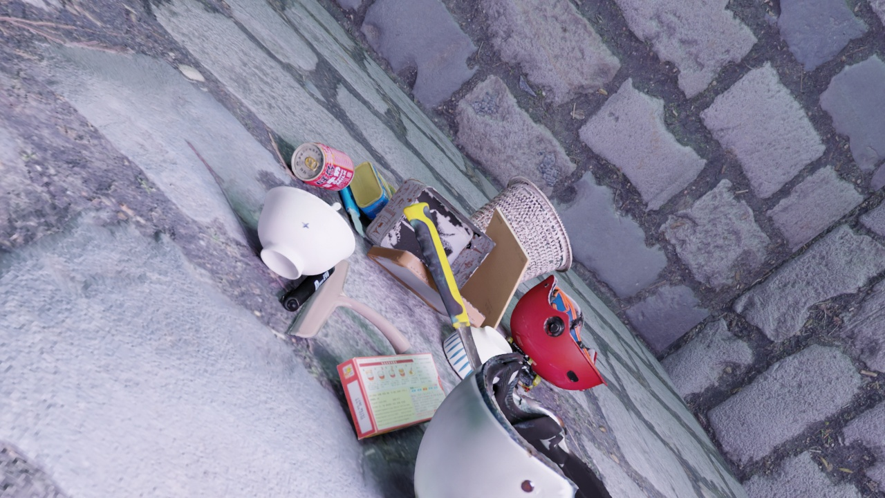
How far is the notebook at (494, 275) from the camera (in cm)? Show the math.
Edge pixels: (512, 231), (472, 325)
True span ≈ 17.5 cm
Apparent span = √((512 - 472)² + (325 - 231)²) = 102 px
Focal length ≈ 630 px
Distance = focal length · true span / apparent span = 630 · 17.5 / 102 = 108.1 cm
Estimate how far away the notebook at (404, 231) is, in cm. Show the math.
Edge pixels: (377, 222), (463, 222)
True span ≈ 16.6 cm
Apparent span = 463 - 377 = 86 px
Distance = focal length · true span / apparent span = 630 · 16.6 / 86 = 121.6 cm
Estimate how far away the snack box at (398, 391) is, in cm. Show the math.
Edge pixels: (346, 401), (438, 374)
True span ≈ 10.3 cm
Apparent span = √((438 - 346)² + (401 - 374)²) = 96 px
Distance = focal length · true span / apparent span = 630 · 10.3 / 96 = 67.6 cm
